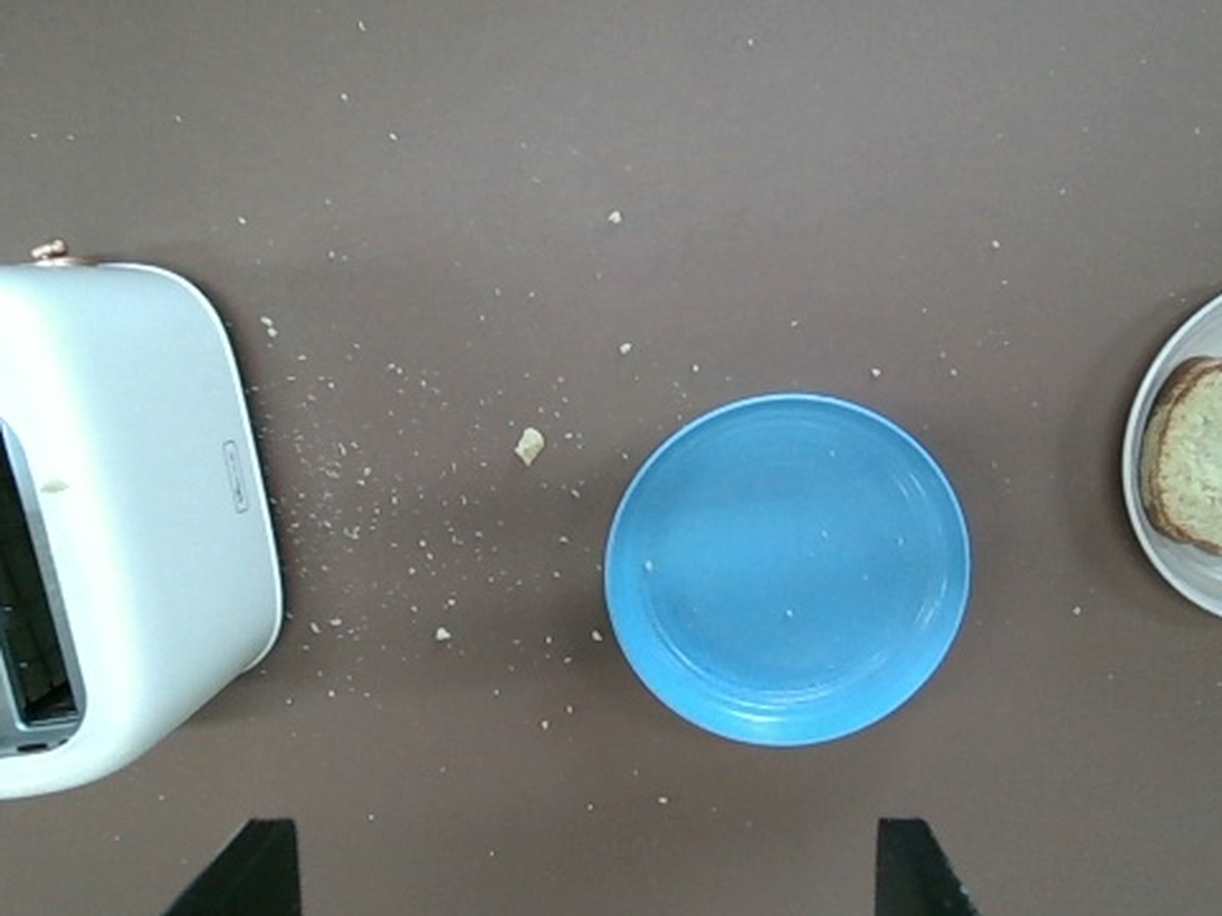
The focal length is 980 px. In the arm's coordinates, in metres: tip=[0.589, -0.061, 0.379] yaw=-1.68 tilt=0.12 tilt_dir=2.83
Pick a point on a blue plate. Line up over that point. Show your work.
Blue plate: pixel (788, 552)
Going straight down, the gripper lands at: (652, 437)
Error right in the image ≈ 0.075 m
Error up in the image ≈ -0.065 m
Image right, in the arm's axes = (cos(yaw), sin(yaw)) = (cos(-1.68), sin(-1.68)) = (-0.109, -0.994)
Image up, in the arm's axes = (-sin(yaw), cos(yaw)) = (0.994, -0.109)
Move = error right × image right + error up × image up = 0.075 × (-0.109, -0.994) + (-0.065) × (0.994, -0.109) = (-0.073, -0.067) m
Goal = tip + move = (0.589, -0.061) + (-0.073, -0.067) = (0.516, -0.128) m
Length of the move = √((-0.073)² + (-0.067)²) = 0.099 m
Lined up before the move (within 0.02 m)? 0.099 ≥ 0.02, so no
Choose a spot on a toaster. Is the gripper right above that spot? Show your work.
Toaster: pixel (56, 401)
Going straight down, the gripper lands at: (652, 437)
Error right in the image ≈ -0.228 m
Error up in the image ≈ 0.047 m
Image right, in the arm's axes = (cos(yaw), sin(yaw)) = (cos(-1.68), sin(-1.68)) = (-0.109, -0.994)
Image up, in the arm's axes = (-sin(yaw), cos(yaw)) = (0.994, -0.109)
Move = error right × image right + error up × image up = -0.228 × (-0.109, -0.994) + 0.047 × (0.994, -0.109) = (0.072, 0.222) m
Goal = tip + move = (0.589, -0.061) + (0.072, 0.222) = (0.661, 0.161) m
Length of the move = √(0.072² + 0.222²) = 0.233 m
Lined up (within 0.02 m)? 0.233 ≥ 0.02, so no
